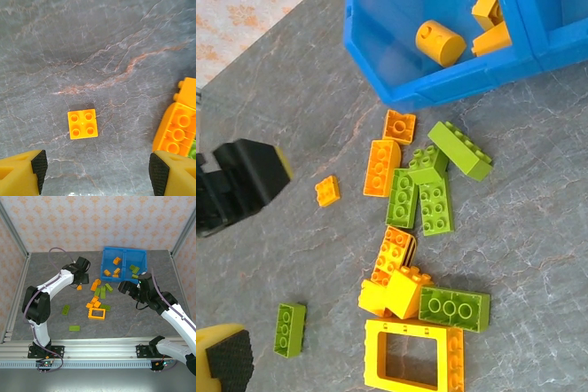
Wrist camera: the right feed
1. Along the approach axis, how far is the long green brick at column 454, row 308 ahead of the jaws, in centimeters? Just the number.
17.4
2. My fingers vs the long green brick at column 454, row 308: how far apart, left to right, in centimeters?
right: 3.0
